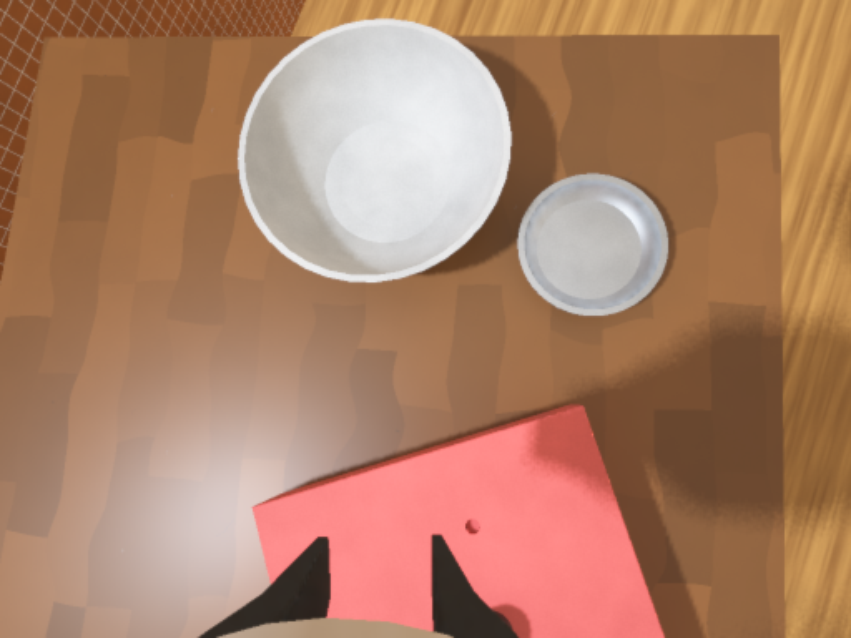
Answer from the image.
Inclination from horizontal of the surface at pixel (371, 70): 58°
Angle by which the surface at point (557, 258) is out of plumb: 90°
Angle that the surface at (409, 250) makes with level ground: 45°
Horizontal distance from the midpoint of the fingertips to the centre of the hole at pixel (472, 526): 2.3 centimeters
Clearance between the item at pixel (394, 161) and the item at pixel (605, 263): 2.2 centimeters
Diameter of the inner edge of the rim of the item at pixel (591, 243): 6.3 centimeters
